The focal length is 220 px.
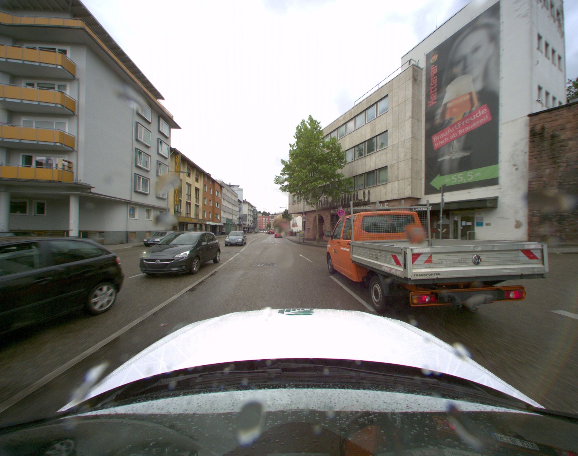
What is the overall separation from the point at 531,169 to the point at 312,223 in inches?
895

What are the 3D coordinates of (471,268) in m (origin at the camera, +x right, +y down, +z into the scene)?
(2.11, 0.49, 2.55)

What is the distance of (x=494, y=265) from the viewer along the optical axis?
2.59 meters

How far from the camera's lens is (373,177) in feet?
71.5

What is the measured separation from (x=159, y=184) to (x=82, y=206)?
8344 mm

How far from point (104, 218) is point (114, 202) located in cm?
177

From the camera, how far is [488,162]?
14.2 metres

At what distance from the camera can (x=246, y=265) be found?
29.4 ft

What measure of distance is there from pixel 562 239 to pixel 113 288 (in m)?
18.9

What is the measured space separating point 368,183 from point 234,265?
58.1 ft

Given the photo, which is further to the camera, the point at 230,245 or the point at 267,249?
the point at 230,245

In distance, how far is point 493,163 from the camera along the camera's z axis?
45.6ft

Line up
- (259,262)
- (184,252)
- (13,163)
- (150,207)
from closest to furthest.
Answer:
(184,252), (259,262), (13,163), (150,207)

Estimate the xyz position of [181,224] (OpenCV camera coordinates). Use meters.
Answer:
(-18.67, -0.31, 36.27)

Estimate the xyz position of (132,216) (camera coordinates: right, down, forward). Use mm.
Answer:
(-17447, -1124, 23549)

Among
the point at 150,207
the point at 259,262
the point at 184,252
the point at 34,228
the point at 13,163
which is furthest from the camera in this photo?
the point at 150,207

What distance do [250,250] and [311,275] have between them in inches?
367

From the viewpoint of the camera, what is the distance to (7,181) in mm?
15044

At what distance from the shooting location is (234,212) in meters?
76.2

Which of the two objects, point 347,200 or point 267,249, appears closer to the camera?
point 267,249

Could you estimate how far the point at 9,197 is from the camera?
53.7ft

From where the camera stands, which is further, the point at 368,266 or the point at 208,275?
the point at 208,275

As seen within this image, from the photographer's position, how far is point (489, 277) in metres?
2.54
